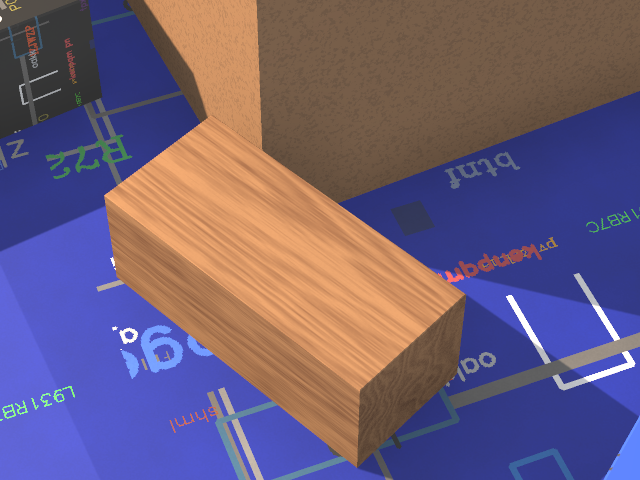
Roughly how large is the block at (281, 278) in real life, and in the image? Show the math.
True size ≈ 14.0 cm
Opposite edges: (142, 167), (431, 397)
Size in the image = √((431 − 142)² + (397 − 167)²) = 369 px
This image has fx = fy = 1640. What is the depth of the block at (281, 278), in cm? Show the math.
Distance from the camera = focal length × true size / size in the image = 1640 × 14.0 / 369 = 62.2 cm
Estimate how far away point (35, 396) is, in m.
0.619
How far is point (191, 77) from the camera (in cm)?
69.5
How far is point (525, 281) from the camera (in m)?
0.654
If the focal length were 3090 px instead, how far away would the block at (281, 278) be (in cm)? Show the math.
Distance from the camera = focal length × true size / size in the image = 3090 × 14.0 / 369 = 117.2 cm
